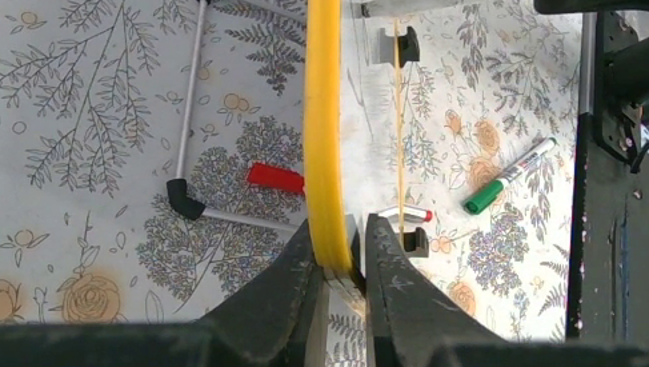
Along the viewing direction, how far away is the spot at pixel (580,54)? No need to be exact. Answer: 606mm
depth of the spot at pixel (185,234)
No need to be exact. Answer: 319mm
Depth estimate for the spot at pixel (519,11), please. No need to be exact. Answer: 563mm
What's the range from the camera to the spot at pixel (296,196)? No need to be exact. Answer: 363mm
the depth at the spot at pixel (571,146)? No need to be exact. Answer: 545mm
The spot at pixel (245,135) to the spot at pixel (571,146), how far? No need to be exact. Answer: 345mm
